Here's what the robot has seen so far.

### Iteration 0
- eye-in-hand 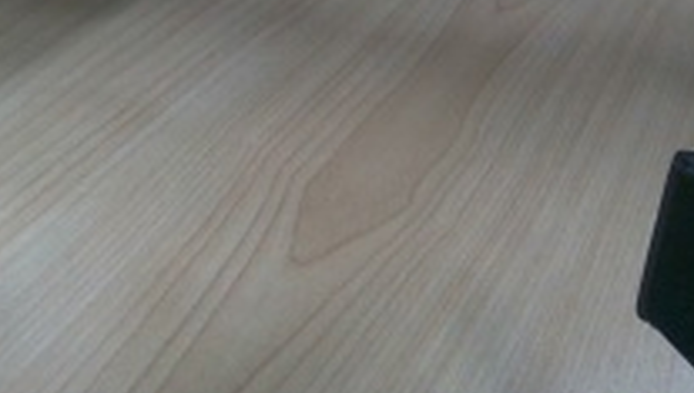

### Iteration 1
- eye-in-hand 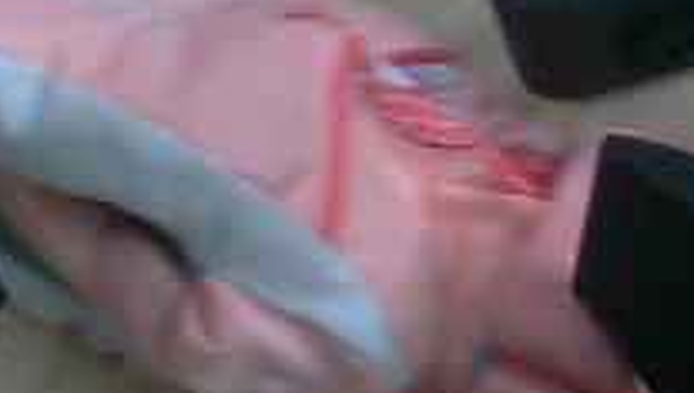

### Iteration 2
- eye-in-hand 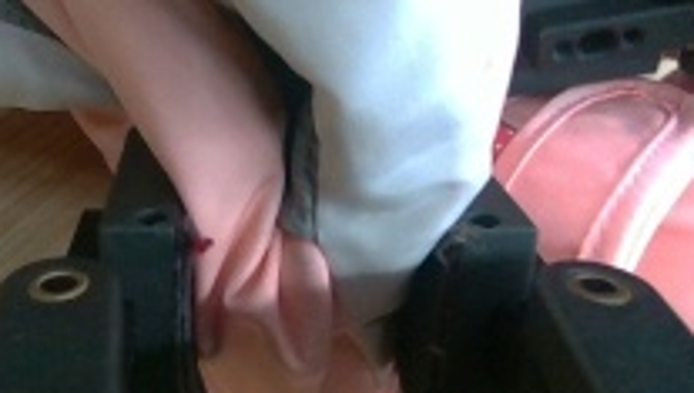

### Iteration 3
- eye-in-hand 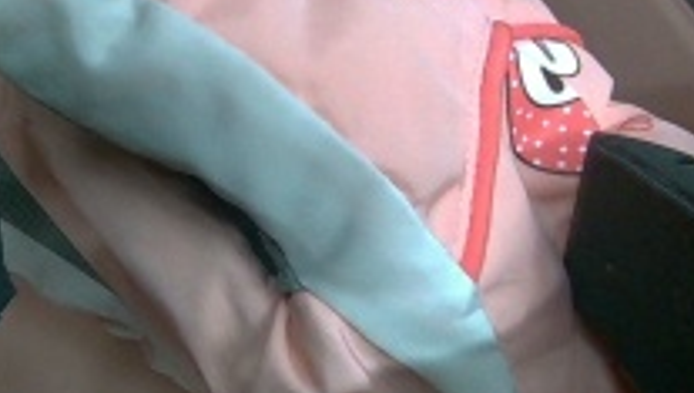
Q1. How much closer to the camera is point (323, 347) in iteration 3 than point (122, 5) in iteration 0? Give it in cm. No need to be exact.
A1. 14 cm.

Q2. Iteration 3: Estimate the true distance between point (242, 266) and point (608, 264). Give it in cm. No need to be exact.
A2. Roughly 4 cm.

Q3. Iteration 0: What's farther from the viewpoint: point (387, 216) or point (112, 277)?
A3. Point (387, 216).

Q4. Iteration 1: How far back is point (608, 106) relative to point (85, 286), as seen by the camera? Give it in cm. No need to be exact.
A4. Roughly 12 cm.

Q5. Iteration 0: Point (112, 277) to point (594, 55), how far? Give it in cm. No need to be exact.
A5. Roughly 16 cm.

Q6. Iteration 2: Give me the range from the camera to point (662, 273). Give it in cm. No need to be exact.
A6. Roughly 10 cm.

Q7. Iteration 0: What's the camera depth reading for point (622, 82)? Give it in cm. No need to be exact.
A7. Roughly 22 cm.

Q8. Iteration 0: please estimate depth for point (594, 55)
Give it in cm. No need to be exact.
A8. Roughly 23 cm.

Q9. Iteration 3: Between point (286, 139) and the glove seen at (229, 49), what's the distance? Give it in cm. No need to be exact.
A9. Roughly 1 cm.

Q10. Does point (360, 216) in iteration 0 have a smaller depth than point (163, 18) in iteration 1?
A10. No.

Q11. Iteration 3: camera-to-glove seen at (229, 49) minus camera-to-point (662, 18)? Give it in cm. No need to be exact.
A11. Roughly -9 cm.

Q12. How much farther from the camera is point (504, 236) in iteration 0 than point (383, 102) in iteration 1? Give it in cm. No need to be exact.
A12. 7 cm.

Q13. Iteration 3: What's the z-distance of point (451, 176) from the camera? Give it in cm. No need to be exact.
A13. Roughly 8 cm.

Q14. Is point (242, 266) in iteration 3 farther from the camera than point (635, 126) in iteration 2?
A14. No.

